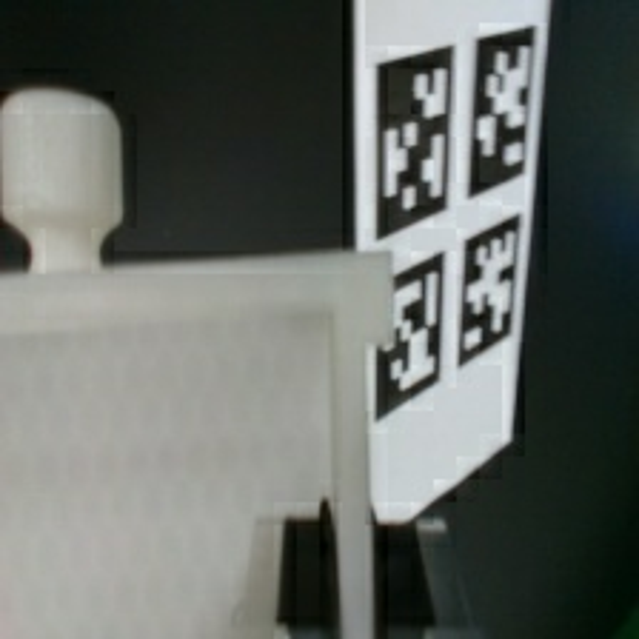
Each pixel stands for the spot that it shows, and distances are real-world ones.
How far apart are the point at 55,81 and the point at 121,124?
0.02 metres

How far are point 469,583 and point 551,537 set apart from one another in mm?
105

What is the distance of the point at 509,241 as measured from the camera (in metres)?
0.28

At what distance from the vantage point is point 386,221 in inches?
8.95

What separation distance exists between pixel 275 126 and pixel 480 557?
0.26m

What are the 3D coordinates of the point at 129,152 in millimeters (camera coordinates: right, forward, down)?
(-69, 160, -32)

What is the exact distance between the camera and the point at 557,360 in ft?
1.11

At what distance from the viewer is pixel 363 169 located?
0.700 ft

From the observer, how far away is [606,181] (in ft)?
1.06

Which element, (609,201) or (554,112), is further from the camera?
(609,201)

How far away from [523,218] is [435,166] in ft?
0.27

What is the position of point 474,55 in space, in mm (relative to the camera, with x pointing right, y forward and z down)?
(78, 234, -75)

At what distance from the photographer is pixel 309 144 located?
0.20 metres

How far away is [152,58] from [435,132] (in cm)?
13.8

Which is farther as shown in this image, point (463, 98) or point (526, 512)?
point (526, 512)

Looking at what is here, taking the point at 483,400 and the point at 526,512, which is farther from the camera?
the point at 526,512

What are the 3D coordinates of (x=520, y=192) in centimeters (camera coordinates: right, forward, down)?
(12.0, 27.7, -4.2)

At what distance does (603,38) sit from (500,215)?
3.86 inches

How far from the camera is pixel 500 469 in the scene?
33.1 centimetres

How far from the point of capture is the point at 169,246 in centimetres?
17.4

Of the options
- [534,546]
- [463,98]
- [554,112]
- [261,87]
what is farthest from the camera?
[534,546]

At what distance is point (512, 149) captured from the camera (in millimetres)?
264

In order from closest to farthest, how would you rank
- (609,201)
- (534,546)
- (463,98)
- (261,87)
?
(261,87) < (463,98) < (609,201) < (534,546)
